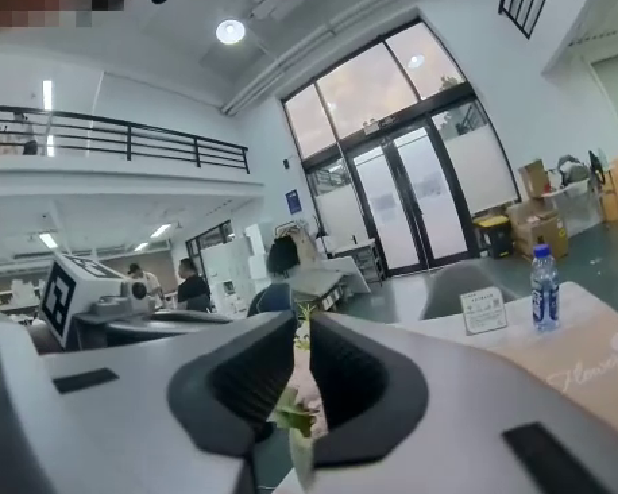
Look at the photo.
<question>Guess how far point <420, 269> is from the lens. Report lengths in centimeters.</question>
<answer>I'd estimate 337 cm.</answer>
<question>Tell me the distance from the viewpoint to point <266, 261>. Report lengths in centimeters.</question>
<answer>I'd say 411 cm.</answer>
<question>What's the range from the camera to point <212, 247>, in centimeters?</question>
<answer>About 610 cm from the camera.</answer>
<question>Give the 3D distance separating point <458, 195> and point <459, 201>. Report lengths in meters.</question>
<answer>approx 0.11 m</answer>
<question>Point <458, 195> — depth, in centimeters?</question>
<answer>That's 283 cm.</answer>
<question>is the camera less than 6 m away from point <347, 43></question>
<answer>Yes</answer>
